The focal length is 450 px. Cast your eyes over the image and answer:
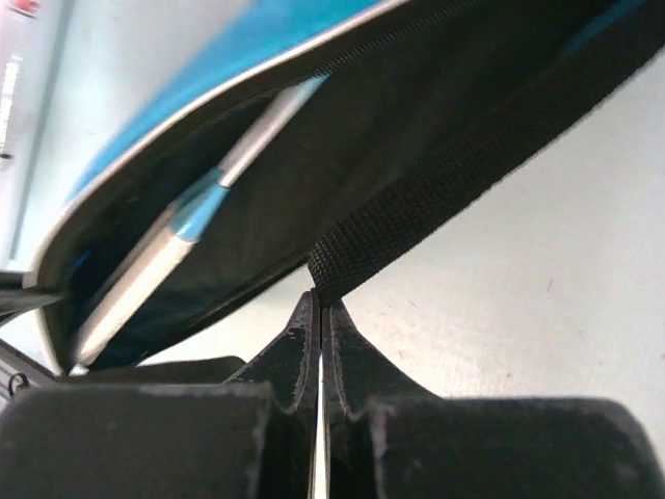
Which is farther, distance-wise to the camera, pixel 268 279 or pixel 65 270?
pixel 268 279

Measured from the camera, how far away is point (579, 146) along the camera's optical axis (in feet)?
0.853

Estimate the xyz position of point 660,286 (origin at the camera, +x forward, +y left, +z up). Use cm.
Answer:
(25.0, -18.3, -2.1)

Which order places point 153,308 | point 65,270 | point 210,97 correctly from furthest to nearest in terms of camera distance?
point 153,308, point 65,270, point 210,97

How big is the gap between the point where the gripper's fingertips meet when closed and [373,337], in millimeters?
207

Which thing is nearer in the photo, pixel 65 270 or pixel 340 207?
pixel 65 270

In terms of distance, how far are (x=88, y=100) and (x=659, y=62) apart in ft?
1.673

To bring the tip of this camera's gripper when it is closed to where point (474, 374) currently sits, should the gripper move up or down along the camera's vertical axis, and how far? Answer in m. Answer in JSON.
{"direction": "down", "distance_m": 0.070}

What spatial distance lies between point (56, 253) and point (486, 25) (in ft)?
0.965

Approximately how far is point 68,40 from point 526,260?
52.2 centimetres

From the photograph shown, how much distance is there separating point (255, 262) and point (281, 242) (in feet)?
0.098

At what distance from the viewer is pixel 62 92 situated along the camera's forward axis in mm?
507

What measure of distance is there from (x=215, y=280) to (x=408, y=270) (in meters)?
0.166

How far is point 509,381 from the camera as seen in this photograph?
0.981 ft

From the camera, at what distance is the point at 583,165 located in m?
0.261

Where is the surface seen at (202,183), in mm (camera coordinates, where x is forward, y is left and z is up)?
(300, 88, 44)

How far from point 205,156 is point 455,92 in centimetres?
16.6

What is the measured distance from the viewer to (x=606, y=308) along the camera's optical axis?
0.869ft

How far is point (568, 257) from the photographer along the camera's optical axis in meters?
0.271

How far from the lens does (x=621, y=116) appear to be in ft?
0.815

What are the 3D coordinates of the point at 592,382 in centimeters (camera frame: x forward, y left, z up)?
(27.4, -15.9, -8.1)

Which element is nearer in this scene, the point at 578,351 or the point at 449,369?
the point at 578,351

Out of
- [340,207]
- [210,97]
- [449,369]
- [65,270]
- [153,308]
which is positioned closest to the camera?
[210,97]

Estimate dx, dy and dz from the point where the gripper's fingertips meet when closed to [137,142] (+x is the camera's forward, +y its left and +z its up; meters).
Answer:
(0.064, 0.090, 0.068)

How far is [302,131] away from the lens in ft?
1.075

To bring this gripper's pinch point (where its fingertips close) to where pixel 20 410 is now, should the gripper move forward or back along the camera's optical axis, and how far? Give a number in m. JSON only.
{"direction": "back", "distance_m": 0.117}

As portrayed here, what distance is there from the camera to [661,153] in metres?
0.242
